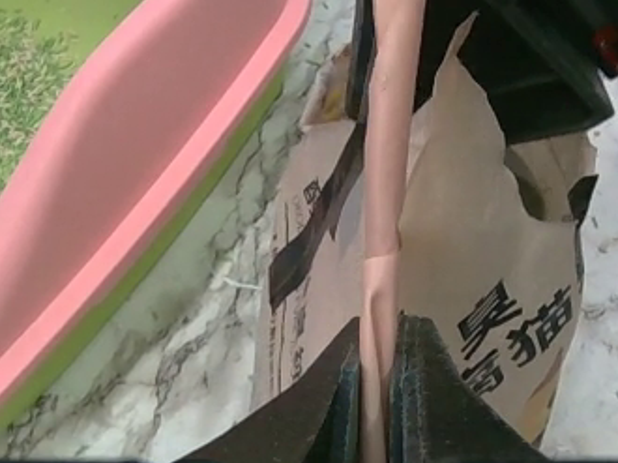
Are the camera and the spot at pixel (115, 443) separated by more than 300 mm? yep
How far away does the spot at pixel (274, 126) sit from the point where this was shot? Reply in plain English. I'd say 463 mm.
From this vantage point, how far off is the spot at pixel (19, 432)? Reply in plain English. About 410 mm.
